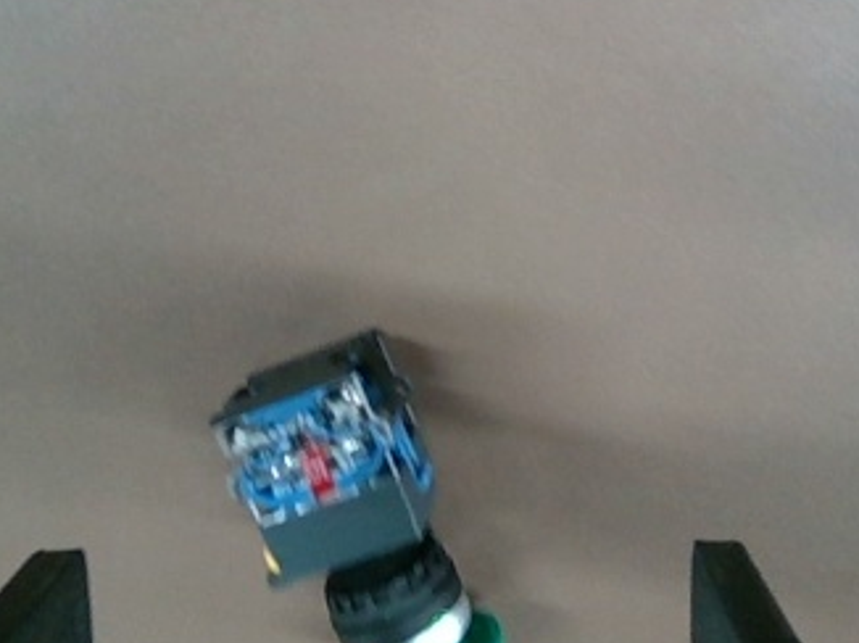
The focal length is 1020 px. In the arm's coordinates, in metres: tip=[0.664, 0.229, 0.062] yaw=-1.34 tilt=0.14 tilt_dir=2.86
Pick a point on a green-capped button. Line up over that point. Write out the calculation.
Green-capped button: pixel (354, 504)
Where the gripper would land: (437, 391)
Gap right in the picture: about -0.015 m
Gap up in the picture: about -0.013 m
Picture right, in the arm's axes = (cos(yaw), sin(yaw)) = (cos(-1.34), sin(-1.34)) = (0.229, -0.973)
Picture up, in the arm's axes = (-sin(yaw), cos(yaw)) = (0.973, 0.229)
Move = gap right * picture right + gap up * picture up = -0.015 * (0.229, -0.973) + (-0.013) * (0.973, 0.229) = (-0.016, 0.012) m
New position = tip + move = (0.664, 0.229) + (-0.016, 0.012) = (0.648, 0.241) m
Distance to move = sqrt((-0.016)^2 + 0.012^2) = 0.02000 m
Lined up before the move (within 0.02 m)? 0.02000 >= 0.02, so no
